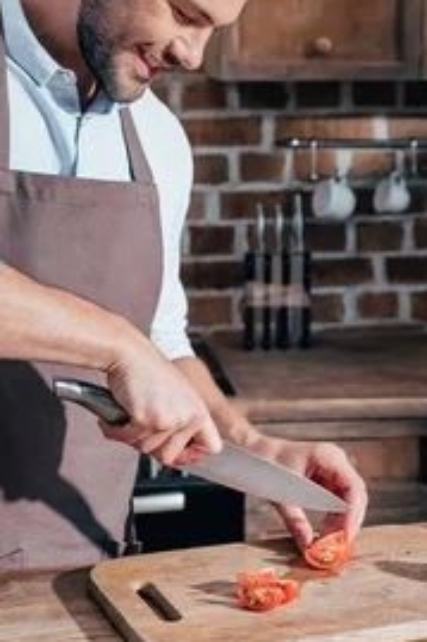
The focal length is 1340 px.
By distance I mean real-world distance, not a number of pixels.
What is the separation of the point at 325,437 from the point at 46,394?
3.46 feet

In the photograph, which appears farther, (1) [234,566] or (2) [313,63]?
(2) [313,63]

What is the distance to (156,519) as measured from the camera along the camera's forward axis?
285cm

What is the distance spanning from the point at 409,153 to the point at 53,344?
6.76 ft

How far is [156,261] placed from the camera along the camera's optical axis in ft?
6.85

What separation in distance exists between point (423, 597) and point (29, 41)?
966 millimetres

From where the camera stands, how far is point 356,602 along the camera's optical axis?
1509mm

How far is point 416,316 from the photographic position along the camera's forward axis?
3547 millimetres

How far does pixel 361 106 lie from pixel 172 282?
1.44 metres

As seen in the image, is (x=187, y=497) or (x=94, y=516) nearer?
(x=94, y=516)

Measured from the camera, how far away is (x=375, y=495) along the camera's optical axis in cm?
288

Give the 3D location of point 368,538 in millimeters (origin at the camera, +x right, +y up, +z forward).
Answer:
(199, -277, 1744)

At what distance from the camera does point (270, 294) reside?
3.33m

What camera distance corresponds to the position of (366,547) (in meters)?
1.70

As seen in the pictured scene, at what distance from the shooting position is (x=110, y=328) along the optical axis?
1.61 metres

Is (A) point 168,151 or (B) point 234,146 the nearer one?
(A) point 168,151

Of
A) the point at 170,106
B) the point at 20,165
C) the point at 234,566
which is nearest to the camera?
the point at 234,566

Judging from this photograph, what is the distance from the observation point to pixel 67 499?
6.37 feet

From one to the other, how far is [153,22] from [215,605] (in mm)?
804

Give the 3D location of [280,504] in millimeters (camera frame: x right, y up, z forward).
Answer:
(86, -235, 1747)

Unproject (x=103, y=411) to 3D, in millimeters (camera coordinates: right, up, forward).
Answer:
(-132, -108, 1623)

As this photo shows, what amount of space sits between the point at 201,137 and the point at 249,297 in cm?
43

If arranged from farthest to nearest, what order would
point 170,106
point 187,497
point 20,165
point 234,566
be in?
point 170,106 → point 187,497 → point 20,165 → point 234,566
